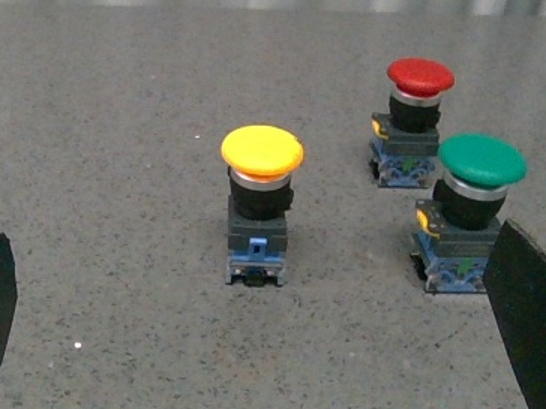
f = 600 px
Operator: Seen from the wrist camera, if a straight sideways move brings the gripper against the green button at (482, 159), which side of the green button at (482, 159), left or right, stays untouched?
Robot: right
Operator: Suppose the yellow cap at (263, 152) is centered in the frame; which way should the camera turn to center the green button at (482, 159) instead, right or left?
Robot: right
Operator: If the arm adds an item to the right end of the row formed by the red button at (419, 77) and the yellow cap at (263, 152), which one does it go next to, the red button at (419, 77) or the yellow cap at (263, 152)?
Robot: the red button
